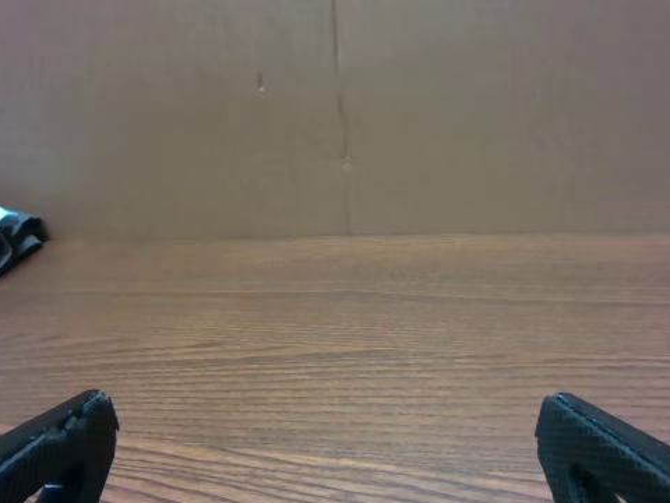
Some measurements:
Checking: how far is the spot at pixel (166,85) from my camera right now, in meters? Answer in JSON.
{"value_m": 0.588}
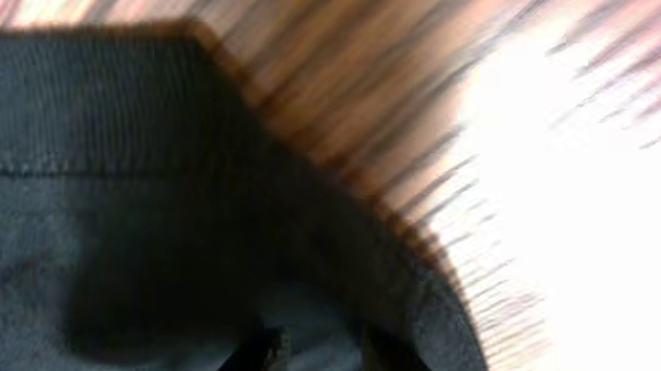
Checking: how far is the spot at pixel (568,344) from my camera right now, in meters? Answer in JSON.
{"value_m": 0.101}
